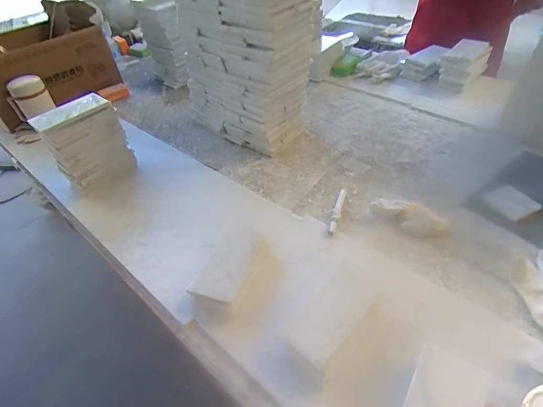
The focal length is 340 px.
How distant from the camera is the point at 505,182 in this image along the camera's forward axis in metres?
0.723

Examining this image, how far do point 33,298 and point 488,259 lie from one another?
2.015m

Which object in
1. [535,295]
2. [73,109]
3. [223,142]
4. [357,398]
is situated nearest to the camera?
[357,398]

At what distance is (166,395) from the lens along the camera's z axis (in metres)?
1.247

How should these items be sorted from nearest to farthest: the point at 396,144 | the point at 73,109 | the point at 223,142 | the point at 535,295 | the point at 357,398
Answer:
the point at 357,398 < the point at 535,295 < the point at 73,109 < the point at 396,144 < the point at 223,142

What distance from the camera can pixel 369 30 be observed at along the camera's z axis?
1.626m

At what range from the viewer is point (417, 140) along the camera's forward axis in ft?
2.880

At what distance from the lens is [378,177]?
0.796m

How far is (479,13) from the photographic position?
112.5 centimetres

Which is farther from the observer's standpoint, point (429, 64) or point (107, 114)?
point (429, 64)

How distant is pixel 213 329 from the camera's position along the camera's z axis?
544mm

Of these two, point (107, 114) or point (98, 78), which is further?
point (98, 78)

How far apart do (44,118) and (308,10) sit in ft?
2.017

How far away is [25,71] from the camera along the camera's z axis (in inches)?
37.80

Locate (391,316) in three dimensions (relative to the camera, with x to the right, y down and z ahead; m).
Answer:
(0.185, 0.173, 0.520)

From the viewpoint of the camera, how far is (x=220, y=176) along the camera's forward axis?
84.2 cm

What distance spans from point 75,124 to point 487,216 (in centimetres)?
87.7

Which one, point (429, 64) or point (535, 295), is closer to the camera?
point (535, 295)

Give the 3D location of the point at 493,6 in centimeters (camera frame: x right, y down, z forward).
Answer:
(72.7, -64.7, 110.6)

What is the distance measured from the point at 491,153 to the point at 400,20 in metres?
1.177

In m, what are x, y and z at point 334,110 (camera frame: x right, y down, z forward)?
(0.191, -0.281, 1.021)

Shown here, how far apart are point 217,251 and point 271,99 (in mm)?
394

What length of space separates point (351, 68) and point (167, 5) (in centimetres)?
60.8
